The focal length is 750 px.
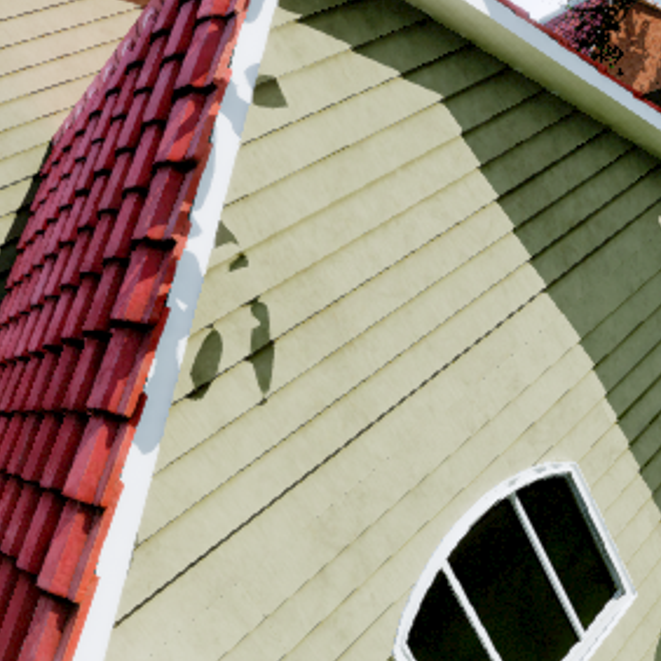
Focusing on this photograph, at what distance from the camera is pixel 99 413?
12.2 feet

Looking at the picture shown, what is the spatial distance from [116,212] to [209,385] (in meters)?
1.45

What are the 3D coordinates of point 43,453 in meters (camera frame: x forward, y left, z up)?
(4.57, 1.61, -0.72)

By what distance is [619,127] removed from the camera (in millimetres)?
5888

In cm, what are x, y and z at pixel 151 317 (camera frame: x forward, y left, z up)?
(367, 80, 5)

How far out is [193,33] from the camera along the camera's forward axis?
4.36 meters

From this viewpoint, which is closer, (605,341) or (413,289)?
(413,289)

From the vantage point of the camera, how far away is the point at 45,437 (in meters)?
4.60

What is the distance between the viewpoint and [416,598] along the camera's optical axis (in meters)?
4.57

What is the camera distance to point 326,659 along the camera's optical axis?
13.9 feet

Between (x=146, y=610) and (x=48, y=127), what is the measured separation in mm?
6421

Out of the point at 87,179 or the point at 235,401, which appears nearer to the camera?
the point at 235,401

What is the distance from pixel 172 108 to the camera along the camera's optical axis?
4.50 m

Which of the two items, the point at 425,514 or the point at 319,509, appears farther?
the point at 425,514

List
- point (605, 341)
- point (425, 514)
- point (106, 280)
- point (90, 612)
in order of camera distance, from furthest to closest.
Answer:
1. point (605, 341)
2. point (425, 514)
3. point (106, 280)
4. point (90, 612)

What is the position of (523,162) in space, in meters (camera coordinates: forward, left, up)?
(5.40, -1.43, 1.21)

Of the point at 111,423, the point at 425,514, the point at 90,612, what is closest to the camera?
the point at 90,612

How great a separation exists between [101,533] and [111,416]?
1.77 feet

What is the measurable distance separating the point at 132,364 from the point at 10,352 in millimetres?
3387

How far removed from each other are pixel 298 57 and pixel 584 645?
4.51 meters

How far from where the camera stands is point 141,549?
12.6ft

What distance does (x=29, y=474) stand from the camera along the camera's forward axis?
4566mm

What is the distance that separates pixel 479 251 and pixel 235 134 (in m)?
1.94
